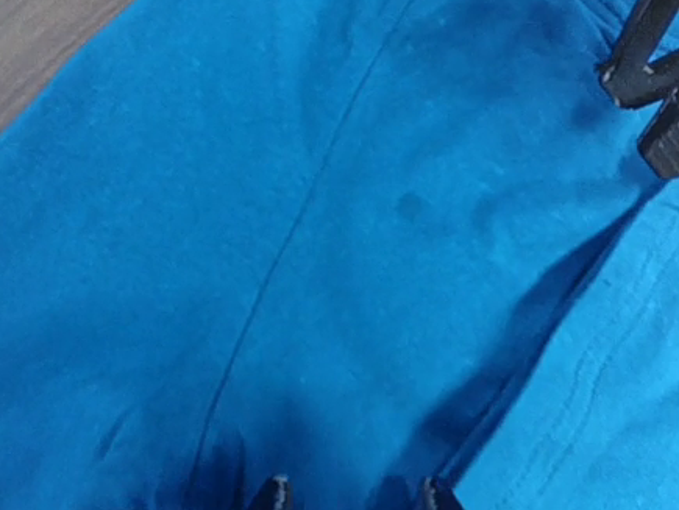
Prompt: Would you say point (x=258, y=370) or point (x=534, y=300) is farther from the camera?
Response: Measured from the camera, the farther of point (x=258, y=370) and point (x=534, y=300) is point (x=534, y=300).

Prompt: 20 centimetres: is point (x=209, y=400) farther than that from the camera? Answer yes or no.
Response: no

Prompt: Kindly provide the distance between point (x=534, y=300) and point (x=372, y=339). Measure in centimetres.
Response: Measured point to point, point (x=534, y=300) and point (x=372, y=339) are 4.7 centimetres apart.

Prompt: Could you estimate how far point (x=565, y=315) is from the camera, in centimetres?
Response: From the viewpoint of this photo, point (x=565, y=315) is 12.7 centimetres away.

